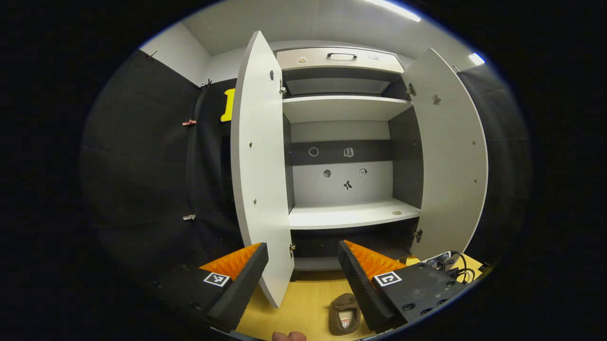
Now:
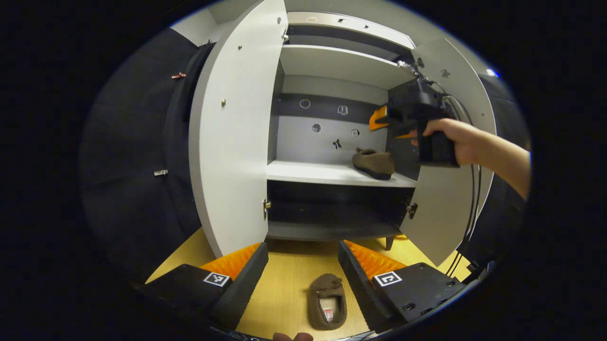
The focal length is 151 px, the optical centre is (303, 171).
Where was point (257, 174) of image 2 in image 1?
[283, 228]
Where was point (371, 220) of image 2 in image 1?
[384, 247]
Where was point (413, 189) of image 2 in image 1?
[418, 218]
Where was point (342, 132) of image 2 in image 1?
[350, 173]
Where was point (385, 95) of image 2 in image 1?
[385, 127]
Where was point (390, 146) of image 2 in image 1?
[396, 179]
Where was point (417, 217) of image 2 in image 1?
[423, 240]
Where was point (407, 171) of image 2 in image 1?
[412, 199]
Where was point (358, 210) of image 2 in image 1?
[373, 240]
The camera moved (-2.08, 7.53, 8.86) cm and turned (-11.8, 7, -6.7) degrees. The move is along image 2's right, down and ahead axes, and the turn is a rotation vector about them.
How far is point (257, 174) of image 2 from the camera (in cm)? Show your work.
Match in image 1: (283, 228)
Lens distortion: too large to triangulate
Depth ~ 30.5 cm
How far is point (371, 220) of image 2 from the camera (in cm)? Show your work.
Match in image 1: (384, 247)
Lens distortion: too large to triangulate
Depth ~ 50.3 cm
